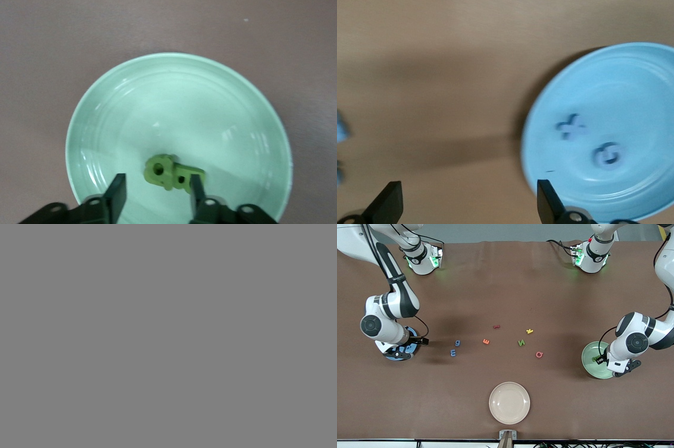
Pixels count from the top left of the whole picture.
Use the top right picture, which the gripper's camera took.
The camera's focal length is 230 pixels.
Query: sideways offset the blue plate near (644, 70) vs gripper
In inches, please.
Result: 6.7 inches right
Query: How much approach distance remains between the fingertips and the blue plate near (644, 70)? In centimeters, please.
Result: Approximately 7.1 centimeters
